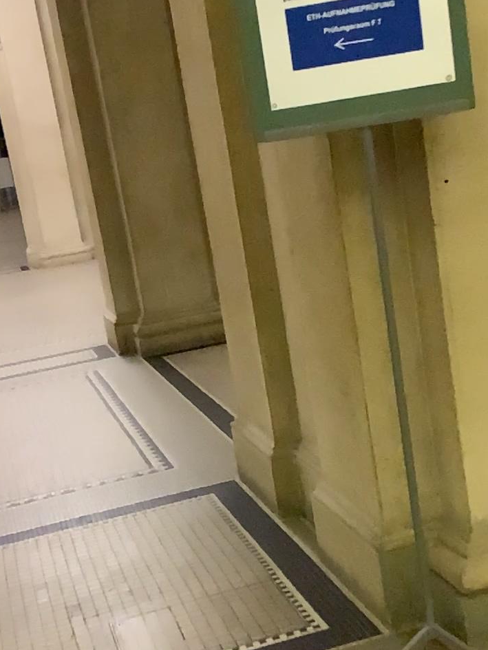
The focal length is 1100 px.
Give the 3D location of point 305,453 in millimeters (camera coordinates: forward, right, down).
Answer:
(3988, 226, 471)

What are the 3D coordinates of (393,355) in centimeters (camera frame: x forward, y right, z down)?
(295, 40, 8)

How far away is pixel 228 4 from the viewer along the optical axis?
374 centimetres

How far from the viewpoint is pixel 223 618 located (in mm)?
3360

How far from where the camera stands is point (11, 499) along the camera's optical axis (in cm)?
486

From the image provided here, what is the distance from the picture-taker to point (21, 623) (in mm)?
3534

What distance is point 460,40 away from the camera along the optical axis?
248cm

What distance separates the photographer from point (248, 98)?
11.8ft

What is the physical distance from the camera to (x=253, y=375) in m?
4.33

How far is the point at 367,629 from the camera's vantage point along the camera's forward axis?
3.18 m

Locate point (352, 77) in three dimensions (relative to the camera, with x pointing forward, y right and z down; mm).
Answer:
(2482, 244, -558)

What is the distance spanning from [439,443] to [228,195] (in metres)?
1.51

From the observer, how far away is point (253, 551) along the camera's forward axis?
3.87 meters
